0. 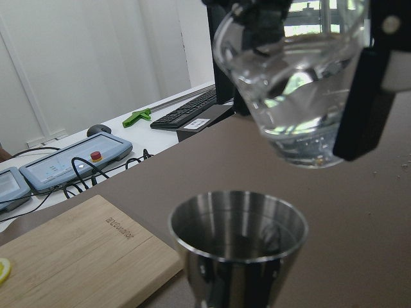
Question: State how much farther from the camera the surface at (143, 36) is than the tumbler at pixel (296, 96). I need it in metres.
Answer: approx. 2.239 m

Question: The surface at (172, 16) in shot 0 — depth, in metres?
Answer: approx. 2.119 m

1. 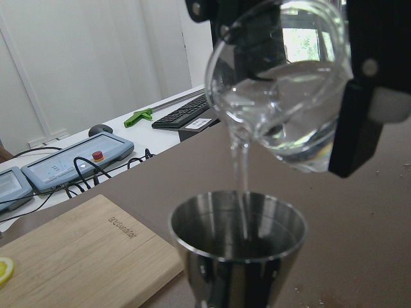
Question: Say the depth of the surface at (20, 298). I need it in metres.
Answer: approx. 0.345 m

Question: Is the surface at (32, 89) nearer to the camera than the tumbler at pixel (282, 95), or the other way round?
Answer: the tumbler at pixel (282, 95)

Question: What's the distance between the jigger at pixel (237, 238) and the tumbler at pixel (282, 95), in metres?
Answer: approx. 0.081 m

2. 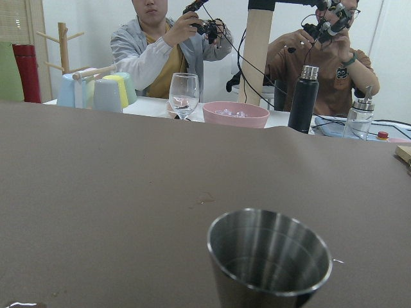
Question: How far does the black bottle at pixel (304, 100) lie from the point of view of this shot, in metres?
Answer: approx. 0.946 m

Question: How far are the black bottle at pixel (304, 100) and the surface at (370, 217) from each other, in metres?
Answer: approx. 0.645 m

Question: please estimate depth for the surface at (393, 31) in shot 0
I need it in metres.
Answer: approx. 0.077 m

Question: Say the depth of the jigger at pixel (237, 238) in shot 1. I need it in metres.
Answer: approx. 0.160 m

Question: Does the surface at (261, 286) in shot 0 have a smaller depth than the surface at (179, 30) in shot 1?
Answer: yes

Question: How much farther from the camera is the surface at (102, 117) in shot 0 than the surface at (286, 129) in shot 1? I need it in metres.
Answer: 2.432 m

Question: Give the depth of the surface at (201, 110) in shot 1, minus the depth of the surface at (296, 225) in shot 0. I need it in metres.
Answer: 1.045 m

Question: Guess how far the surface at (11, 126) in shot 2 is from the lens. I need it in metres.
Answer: approx. 0.553 m

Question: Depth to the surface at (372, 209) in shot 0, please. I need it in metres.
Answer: approx. 0.411 m

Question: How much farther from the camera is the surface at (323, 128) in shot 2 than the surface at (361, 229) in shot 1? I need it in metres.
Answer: 0.642 m

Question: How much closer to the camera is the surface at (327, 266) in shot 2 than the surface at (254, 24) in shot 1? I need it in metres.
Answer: 0.042 m

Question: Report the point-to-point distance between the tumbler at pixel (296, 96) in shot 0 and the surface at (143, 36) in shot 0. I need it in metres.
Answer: approx. 2.476 m

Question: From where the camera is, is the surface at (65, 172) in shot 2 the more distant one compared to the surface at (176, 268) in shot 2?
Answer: yes

